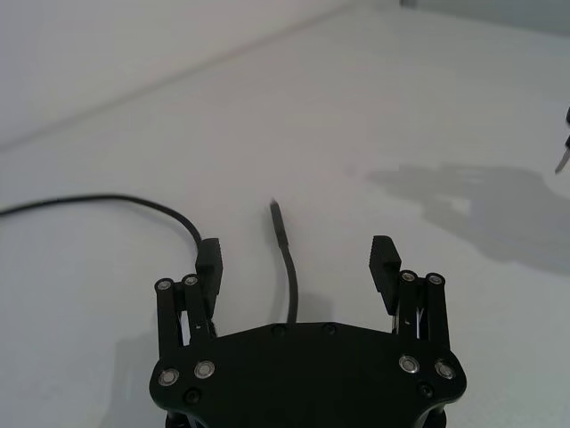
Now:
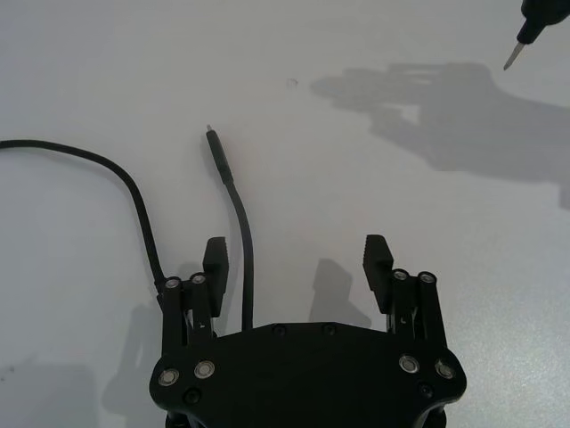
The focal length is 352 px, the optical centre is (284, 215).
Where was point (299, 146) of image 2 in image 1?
[353, 224]
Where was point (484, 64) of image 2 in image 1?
[536, 170]
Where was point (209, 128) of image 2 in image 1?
[273, 201]
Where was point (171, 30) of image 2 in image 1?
[251, 125]
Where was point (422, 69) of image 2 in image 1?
[473, 170]
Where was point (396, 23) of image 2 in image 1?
[449, 132]
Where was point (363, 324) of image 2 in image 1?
hidden
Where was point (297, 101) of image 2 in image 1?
[353, 187]
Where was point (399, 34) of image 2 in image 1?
[451, 140]
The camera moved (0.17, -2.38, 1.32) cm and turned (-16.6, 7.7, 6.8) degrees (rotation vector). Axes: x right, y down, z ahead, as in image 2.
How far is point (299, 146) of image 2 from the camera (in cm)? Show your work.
Match in image 1: (353, 224)
Lens distortion: small
With the camera's turn undone = (353, 224) rotated by (16.6, -7.7, -6.8) degrees = (301, 115)
Shift in y = 115 - 146 = -31 px
Pixels from centre = 115 - 215 = -100 px
Depth = (focal length * move down - pixels from centre * move ahead) / shift = (352 * (-2.38) - (-100) * 1.32) / (-31) = (-837.76 - (-132)) / (-31) = -705.76 / (-31) = 22.8 cm
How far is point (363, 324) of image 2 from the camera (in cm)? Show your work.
Match in image 1: hidden, so can't triangulate
Depth ≈ 17.7 cm
